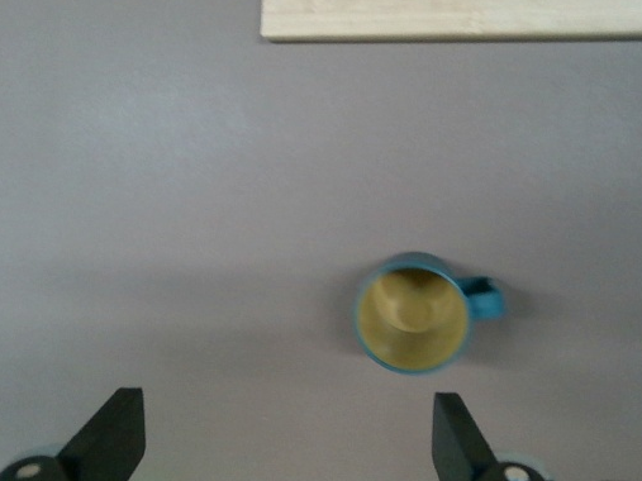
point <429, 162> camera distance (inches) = 17.1
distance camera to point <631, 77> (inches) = 15.5
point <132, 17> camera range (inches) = 19.0
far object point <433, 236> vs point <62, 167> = point <62, 167>
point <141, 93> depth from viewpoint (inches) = 19.2
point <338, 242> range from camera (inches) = 18.0
